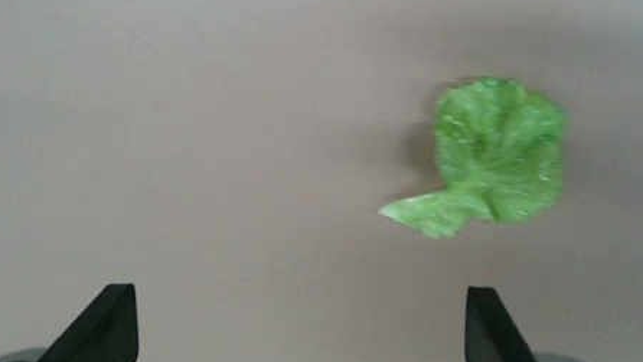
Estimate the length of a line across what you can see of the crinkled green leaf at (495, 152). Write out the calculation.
Physical size: about 14.2 cm
Edges: (452, 234), (528, 90)
Size in the image = sqrt((528 - 452)^2 + (234 - 90)^2) = 163 px
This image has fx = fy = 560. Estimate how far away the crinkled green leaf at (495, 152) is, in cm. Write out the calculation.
Depth = focal length * physical size / size in the image = 560 * 14.2 / 163 = 48.8 cm
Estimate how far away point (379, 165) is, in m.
0.492
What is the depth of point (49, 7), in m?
0.482
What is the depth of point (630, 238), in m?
0.490
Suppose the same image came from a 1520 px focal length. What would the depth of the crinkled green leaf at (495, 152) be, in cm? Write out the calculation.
Depth = focal length * physical size / size in the image = 1520 * 14.2 / 163 = 132.4 cm
